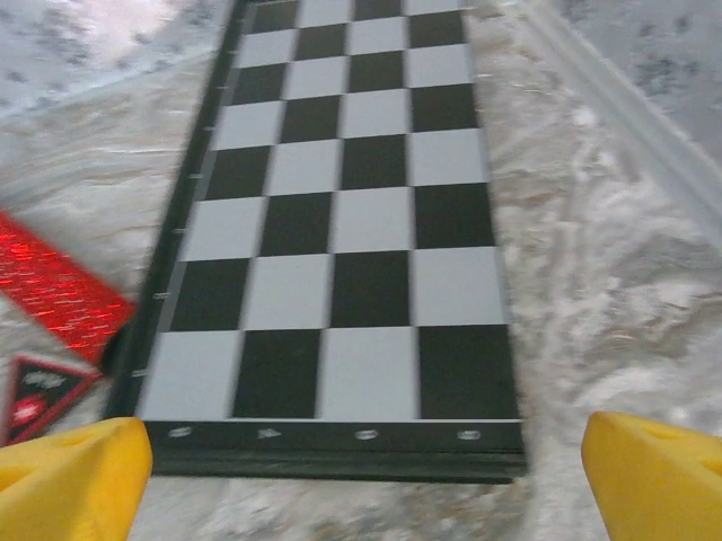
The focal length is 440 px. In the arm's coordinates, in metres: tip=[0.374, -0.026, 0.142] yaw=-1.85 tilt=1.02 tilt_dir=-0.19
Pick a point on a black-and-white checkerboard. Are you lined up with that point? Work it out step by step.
Black-and-white checkerboard: pixel (340, 225)
Where the gripper would land if lowered vertically: (409, 496)
Offset right in the picture ≈ -0.023 m
Offset up in the picture ≈ 0.120 m
Picture right, in the arm's axes = (cos(yaw), sin(yaw)) = (cos(-1.85), sin(-1.85)) = (-0.276, -0.961)
Picture up, in the arm's axes = (-sin(yaw), cos(yaw)) = (0.961, -0.276)
Move = offset right * picture right + offset up * picture up = -0.023 * (-0.276, -0.961) + 0.120 * (0.961, -0.276) = (0.122, -0.011) m
Goal = tip + move = (0.374, -0.026) + (0.122, -0.011) = (0.496, -0.037) m
Length of the move = sqrt(0.122^2 + (-0.011)^2) = 0.122 m
Lined up (within 0.02 m)? 0.122 >= 0.02, so no
